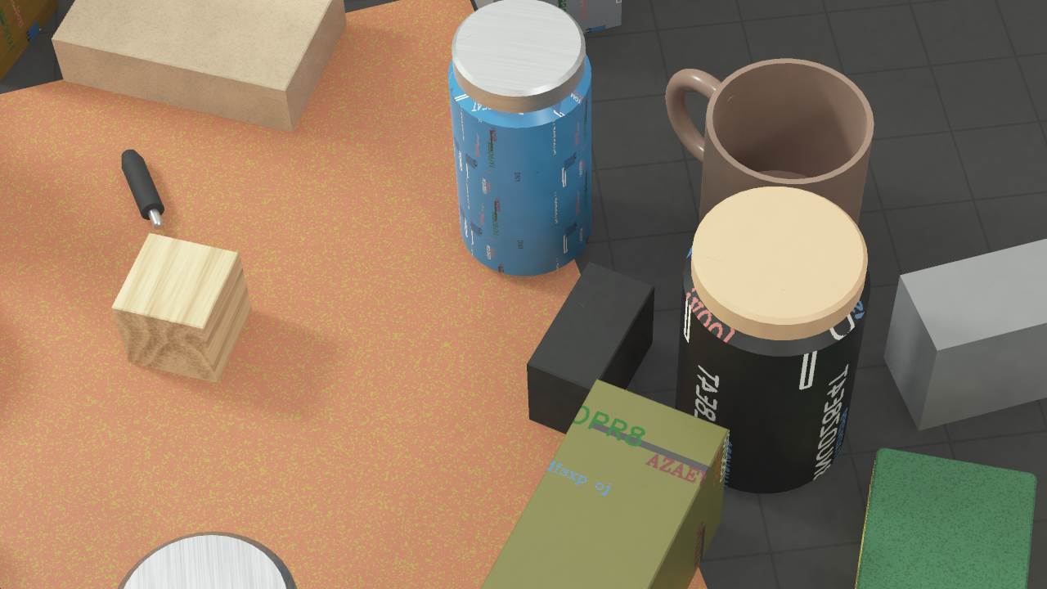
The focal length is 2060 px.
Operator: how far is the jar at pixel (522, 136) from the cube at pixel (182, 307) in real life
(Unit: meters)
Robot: 0.178 metres
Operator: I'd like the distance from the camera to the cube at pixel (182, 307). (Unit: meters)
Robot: 0.956 metres
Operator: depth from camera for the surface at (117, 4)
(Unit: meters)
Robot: 1.092 metres
